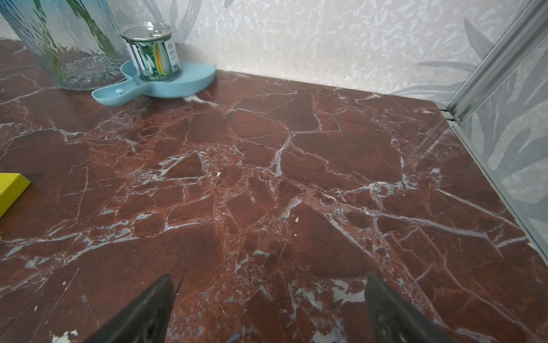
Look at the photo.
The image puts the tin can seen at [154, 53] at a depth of 304 mm.
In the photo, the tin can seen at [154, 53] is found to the left of the gripper.
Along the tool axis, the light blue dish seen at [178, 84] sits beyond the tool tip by 259 mm.
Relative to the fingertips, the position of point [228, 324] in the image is lower.
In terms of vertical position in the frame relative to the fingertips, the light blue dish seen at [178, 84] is further up.
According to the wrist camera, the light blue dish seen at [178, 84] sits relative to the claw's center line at 68 mm up.
